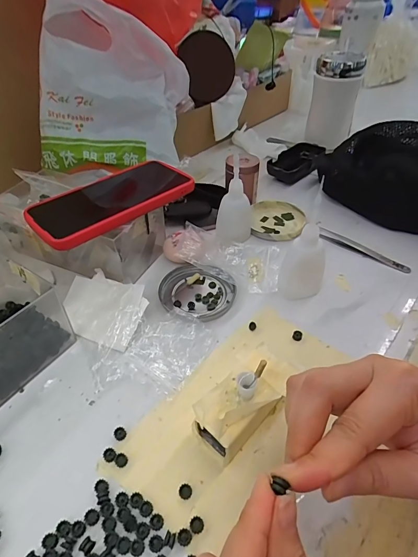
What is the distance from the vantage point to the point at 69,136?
46.8 cm

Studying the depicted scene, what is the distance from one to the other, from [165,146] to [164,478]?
0.420 metres

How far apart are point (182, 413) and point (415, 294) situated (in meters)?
0.265

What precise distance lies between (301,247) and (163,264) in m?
0.159

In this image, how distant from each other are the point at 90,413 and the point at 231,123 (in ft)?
1.704

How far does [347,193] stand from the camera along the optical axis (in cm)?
45.4

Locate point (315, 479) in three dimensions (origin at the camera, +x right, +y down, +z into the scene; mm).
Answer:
(47, 90, 152)

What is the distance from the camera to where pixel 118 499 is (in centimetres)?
22.7

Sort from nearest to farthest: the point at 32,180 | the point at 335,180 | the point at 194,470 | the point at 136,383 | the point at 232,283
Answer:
the point at 194,470, the point at 136,383, the point at 232,283, the point at 32,180, the point at 335,180

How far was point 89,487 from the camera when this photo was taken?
9.22 inches

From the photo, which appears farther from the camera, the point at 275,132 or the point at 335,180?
the point at 275,132

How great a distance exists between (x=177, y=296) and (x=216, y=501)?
0.629 ft

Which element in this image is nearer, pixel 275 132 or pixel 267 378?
pixel 267 378

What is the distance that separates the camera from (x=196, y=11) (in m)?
0.507

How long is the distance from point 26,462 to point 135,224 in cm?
21.9

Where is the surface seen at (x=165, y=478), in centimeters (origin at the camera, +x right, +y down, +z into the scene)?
(-3.0, 13.9, 23.8)

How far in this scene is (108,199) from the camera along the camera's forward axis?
0.604 m

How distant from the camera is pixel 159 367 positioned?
295 mm

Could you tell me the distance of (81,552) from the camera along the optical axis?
0.682ft

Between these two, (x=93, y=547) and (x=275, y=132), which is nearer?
(x=93, y=547)

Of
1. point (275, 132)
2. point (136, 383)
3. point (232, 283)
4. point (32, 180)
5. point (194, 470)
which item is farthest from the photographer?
point (275, 132)

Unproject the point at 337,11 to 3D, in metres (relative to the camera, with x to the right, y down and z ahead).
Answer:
(0.367, -0.764, 0.980)

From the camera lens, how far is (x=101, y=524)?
21.7 centimetres
